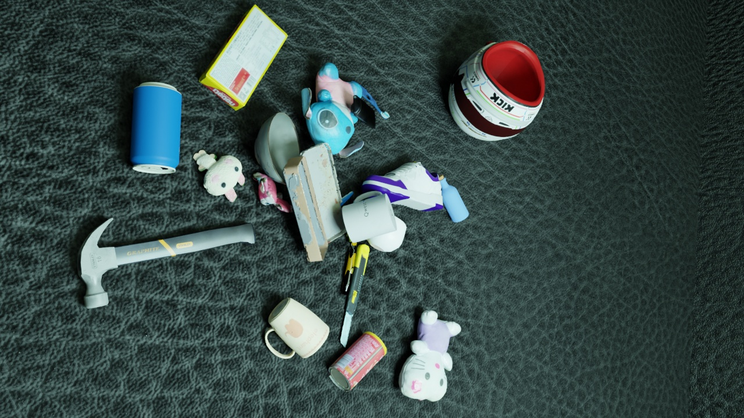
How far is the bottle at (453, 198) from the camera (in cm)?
140.4
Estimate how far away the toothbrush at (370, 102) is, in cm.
128.1
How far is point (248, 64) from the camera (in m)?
1.047
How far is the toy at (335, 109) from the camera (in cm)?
115.1
